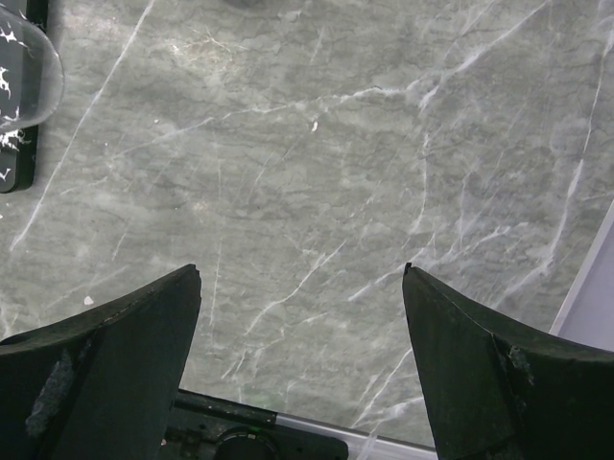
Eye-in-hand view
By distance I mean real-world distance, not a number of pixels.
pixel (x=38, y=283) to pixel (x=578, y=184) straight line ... 48.9 cm
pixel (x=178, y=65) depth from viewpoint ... 29.6 cm
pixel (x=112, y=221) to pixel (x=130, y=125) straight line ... 8.7 cm
